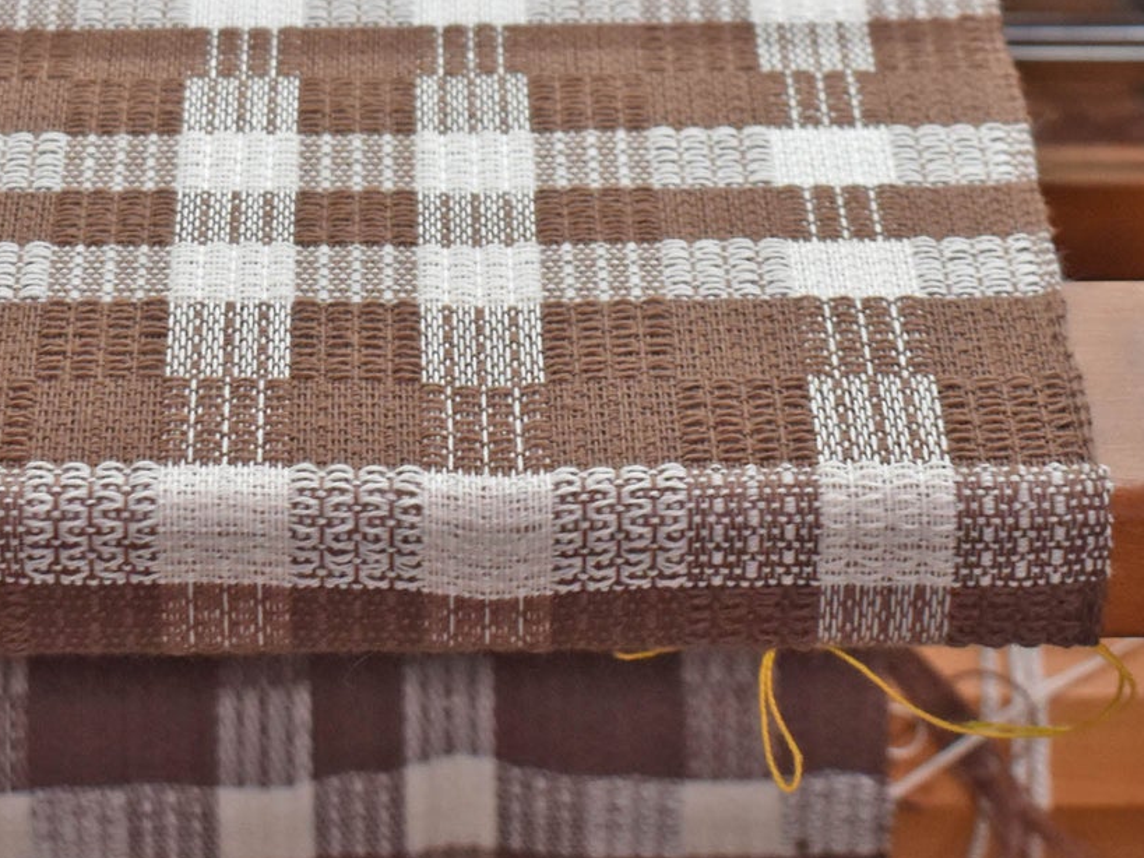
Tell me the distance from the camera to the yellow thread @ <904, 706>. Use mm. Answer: Estimated at 835 millimetres.
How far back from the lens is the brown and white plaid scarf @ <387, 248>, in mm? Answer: Approximately 775 millimetres.
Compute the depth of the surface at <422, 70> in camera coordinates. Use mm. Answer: That's 830 millimetres.
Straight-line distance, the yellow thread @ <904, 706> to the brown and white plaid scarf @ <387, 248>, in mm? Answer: approx 169 millimetres
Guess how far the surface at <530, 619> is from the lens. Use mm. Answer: Approximately 733 millimetres.
